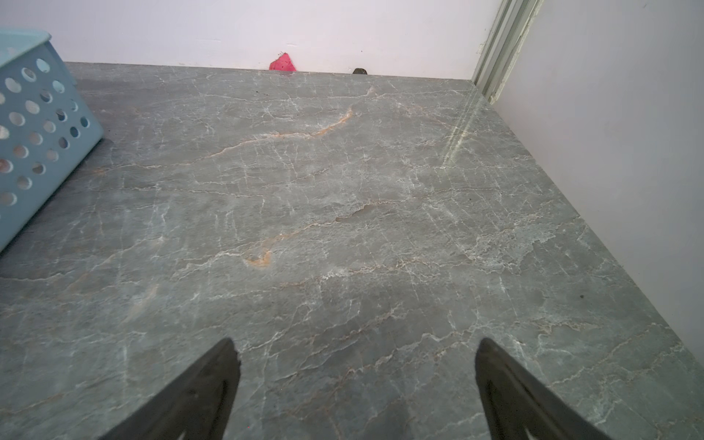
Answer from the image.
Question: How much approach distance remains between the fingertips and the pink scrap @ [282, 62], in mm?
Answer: 354 mm.

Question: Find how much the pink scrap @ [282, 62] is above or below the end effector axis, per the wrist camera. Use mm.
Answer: Up: 111 mm.

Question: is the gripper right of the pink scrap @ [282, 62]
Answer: Yes.

